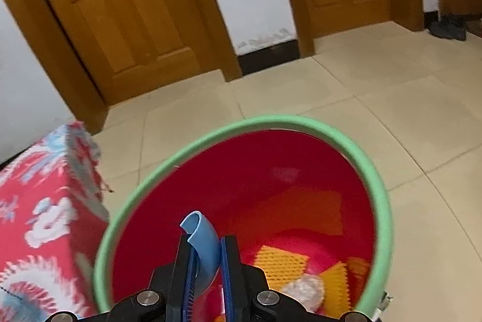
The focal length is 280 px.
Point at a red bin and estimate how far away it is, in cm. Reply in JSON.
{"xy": [373, 177], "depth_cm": 17.5}
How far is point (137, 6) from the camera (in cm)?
136.3
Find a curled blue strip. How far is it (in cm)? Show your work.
Pixel: (206, 246)
Edge pixels: (195, 210), (210, 284)
Apparent size = √((210 - 195)² + (284 - 210)²) = 76 px
Physical size ≈ 3.2 cm
Distance from the camera = focal length × physical size / apparent size = 280 × 3.2 / 76 = 11.8 cm
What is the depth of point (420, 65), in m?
1.08
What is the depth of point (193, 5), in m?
1.37
